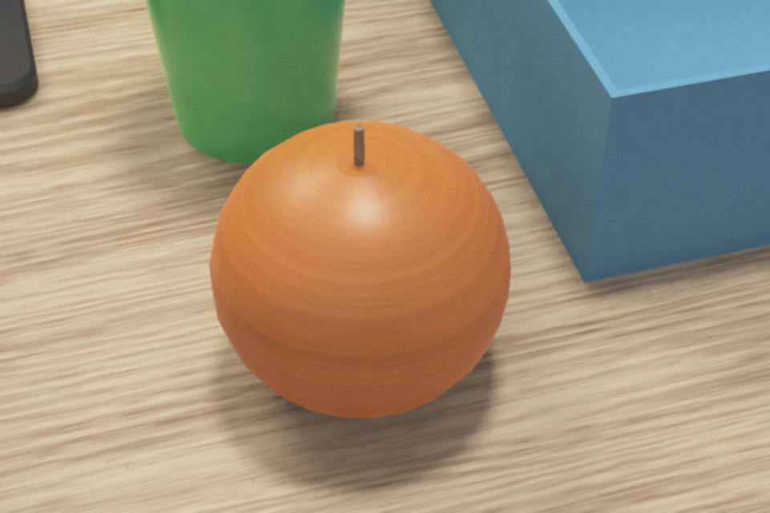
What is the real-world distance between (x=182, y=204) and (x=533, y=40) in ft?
0.361

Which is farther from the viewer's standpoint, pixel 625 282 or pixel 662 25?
pixel 662 25

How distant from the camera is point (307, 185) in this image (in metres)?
0.296

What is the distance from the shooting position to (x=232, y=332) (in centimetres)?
30.7

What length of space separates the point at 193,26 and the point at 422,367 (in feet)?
0.408

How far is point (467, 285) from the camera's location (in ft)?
0.971

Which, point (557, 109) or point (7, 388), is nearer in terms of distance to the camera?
point (7, 388)

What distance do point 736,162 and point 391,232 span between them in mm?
110

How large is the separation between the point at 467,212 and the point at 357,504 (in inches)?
2.87

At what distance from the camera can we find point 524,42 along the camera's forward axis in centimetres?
37.6

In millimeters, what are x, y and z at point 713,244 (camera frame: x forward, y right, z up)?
(369, 90, 3)

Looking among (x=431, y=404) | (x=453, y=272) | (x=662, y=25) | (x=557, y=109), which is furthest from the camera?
(x=662, y=25)

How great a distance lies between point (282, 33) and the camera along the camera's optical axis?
366 millimetres

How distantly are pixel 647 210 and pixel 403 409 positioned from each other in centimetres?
8.9

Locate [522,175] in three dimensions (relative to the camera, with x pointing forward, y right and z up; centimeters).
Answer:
(39.7, 4.1, 2.4)

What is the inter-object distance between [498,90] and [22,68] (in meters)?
0.148

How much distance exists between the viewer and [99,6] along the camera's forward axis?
46.0 centimetres

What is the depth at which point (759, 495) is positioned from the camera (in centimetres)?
31.5

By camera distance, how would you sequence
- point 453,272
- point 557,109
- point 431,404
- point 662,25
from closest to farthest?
point 453,272, point 431,404, point 557,109, point 662,25

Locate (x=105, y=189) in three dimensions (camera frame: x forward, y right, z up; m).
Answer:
(0.392, -0.081, 0.019)

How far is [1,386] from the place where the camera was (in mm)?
338

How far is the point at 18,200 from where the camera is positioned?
0.389m
